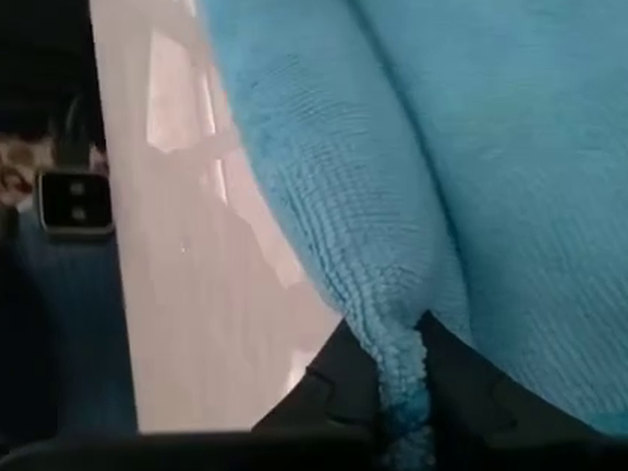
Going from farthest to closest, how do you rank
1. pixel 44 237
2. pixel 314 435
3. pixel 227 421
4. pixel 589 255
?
pixel 44 237
pixel 227 421
pixel 589 255
pixel 314 435

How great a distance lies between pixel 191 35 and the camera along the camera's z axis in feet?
0.885

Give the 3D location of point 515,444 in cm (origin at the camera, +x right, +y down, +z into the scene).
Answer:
(2.2, 2.3, 5.1)

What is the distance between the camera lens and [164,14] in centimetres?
29.6

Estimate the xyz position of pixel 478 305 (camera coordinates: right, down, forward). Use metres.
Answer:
(0.039, 0.016, 0.113)

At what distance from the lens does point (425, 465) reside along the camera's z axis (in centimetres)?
7.6

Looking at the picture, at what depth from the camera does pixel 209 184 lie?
0.255 meters

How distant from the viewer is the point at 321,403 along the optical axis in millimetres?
64

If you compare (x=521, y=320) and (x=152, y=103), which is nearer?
(x=521, y=320)

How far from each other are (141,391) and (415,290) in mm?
271

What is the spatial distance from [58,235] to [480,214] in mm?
302

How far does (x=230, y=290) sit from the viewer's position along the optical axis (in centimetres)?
24.2

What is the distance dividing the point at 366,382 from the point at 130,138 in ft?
0.985

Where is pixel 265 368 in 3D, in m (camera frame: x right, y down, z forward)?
(-0.021, 0.060, 0.222)

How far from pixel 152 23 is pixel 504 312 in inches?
11.16

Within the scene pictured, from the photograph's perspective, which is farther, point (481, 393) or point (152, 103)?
point (152, 103)

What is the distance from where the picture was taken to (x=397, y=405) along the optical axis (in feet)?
0.253

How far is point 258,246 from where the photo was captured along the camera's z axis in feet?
0.734

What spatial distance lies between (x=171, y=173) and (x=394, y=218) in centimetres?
20.7

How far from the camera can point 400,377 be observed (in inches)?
3.07

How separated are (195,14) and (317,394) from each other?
25.0 cm

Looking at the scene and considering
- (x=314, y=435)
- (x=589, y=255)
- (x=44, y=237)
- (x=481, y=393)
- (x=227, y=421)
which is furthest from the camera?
(x=44, y=237)
